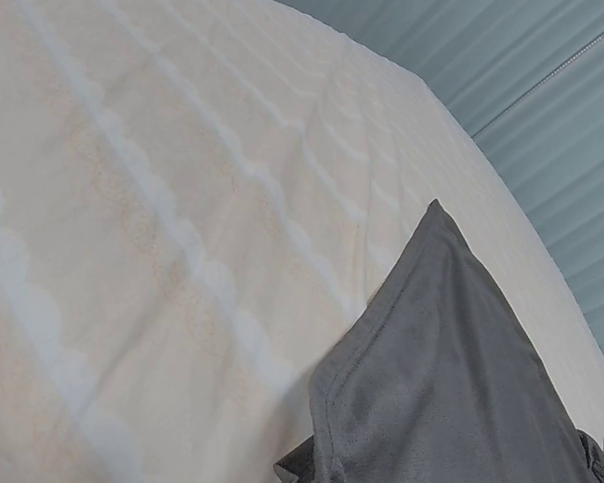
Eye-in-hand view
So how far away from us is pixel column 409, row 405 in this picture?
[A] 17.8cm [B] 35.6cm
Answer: [A]
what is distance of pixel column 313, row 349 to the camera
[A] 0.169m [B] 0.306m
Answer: [A]
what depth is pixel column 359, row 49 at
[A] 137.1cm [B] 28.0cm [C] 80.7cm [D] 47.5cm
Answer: [C]
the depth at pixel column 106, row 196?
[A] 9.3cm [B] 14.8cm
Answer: [B]
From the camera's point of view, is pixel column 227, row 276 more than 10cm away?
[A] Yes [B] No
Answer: [A]
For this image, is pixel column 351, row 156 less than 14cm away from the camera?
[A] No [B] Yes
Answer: [A]
